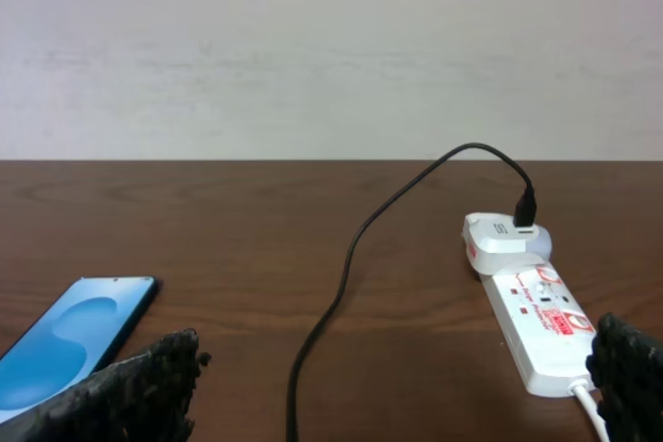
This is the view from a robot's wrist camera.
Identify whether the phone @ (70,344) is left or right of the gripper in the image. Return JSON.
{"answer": "left"}
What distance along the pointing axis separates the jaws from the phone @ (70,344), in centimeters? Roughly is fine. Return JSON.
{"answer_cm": 15}
